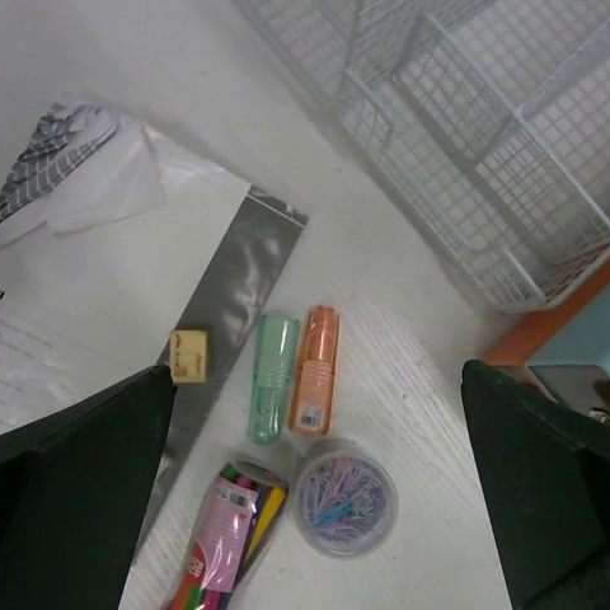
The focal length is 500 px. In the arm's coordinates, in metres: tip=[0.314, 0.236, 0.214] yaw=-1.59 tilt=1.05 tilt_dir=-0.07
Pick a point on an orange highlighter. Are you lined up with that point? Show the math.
Orange highlighter: at (310, 413)
Where the gripper would land, going straight down: (302, 385)
Error right in the picture ≈ 0.005 m
Error up in the picture ≈ -0.018 m
Picture right, in the arm's axes = (cos(yaw), sin(yaw)) = (cos(-1.59), sin(-1.59)) = (-0.019, -1.000)
Picture up, in the arm's axes = (-sin(yaw), cos(yaw)) = (1.000, -0.019)
Move = error right × picture right + error up × picture up = 0.005 × (-0.019, -1.000) + (-0.018) × (1.000, -0.019) = (-0.018, -0.005) m
New position = tip + move = (0.314, 0.236) + (-0.018, -0.005) = (0.296, 0.231) m
Distance to move = √((-0.018)² + (-0.005)²) = 0.019 m
Lined up (within 0.02 m)? 0.019 < 0.02, so yes
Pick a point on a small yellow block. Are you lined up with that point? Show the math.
Small yellow block: at (188, 343)
Where the gripper would land, going straight down: (302, 385)
Error right in the picture ≈ -0.072 m
Error up in the picture ≈ 0.027 m
Picture right, in the arm's axes = (cos(yaw), sin(yaw)) = (cos(-1.59), sin(-1.59)) = (-0.019, -1.000)
Picture up, in the arm's axes = (-sin(yaw), cos(yaw)) = (1.000, -0.019)
Move = error right × picture right + error up × picture up = -0.072 × (-0.019, -1.000) + 0.027 × (1.000, -0.019) = (0.028, 0.071) m
New position = tip + move = (0.314, 0.236) + (0.028, 0.071) = (0.342, 0.307) m
Distance to move = √(0.028² + 0.071²) = 0.076 m
Lined up (within 0.02 m)? 0.076 ≥ 0.02, so no
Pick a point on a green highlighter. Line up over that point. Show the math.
Green highlighter: at (278, 331)
Where the gripper would land, going straight down: (302, 385)
Error right in the picture ≈ -0.016 m
Error up in the picture ≈ 0.036 m
Picture right, in the arm's axes = (cos(yaw), sin(yaw)) = (cos(-1.59), sin(-1.59)) = (-0.019, -1.000)
Picture up, in the arm's axes = (-sin(yaw), cos(yaw)) = (1.000, -0.019)
Move = error right × picture right + error up × picture up = -0.016 × (-0.019, -1.000) + 0.036 × (1.000, -0.019) = (0.036, 0.015) m
New position = tip + move = (0.314, 0.236) + (0.036, 0.015) = (0.350, 0.251) m
Distance to move = √(0.036² + 0.015²) = 0.039 m
Lined up before moving (within 0.02 m)? 0.039 ≥ 0.02, so no
